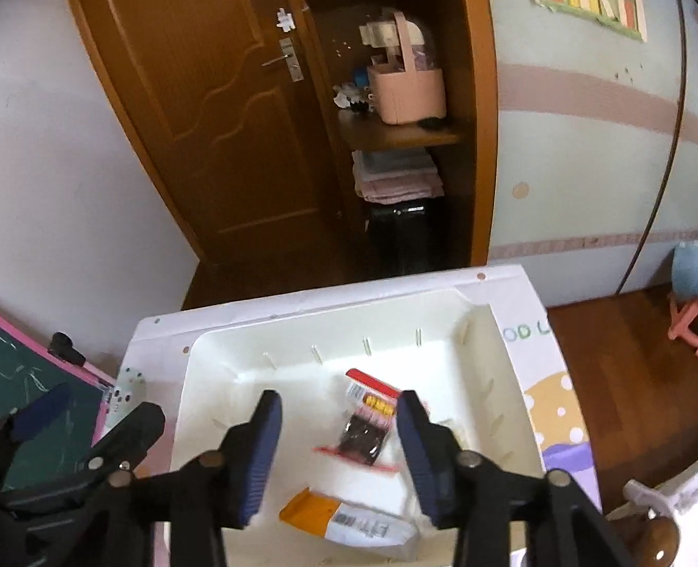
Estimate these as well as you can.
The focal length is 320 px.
<question>Under 200 mm from the camera, the spot at (340, 335)?</question>
<answer>No.</answer>
<question>What's the distance to the spot at (262, 180) from the camera position?</question>
<answer>1363 mm.</answer>
<question>For my depth test, please say which of the spot at (596, 204) and the spot at (551, 347) is the farther object.</question>
<answer>The spot at (596, 204).</answer>
<question>Of the spot at (426, 467) and the spot at (112, 103), is the latter farther from the camera?</question>
<answer>Yes.</answer>
<question>Work out how far the spot at (377, 526) is from the camera's viewpoint.</question>
<answer>203 mm.</answer>
<question>How long would a straight line from the spot at (340, 335) to the spot at (426, 467) be?</question>
<answer>267 mm.</answer>
